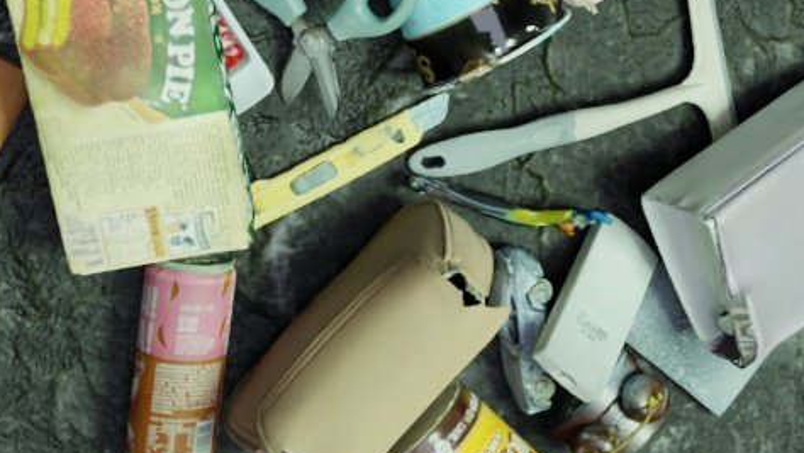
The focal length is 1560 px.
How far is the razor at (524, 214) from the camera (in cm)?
106.8
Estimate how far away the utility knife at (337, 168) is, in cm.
104.7
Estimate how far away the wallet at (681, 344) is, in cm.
115.6
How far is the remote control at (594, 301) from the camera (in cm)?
108.0
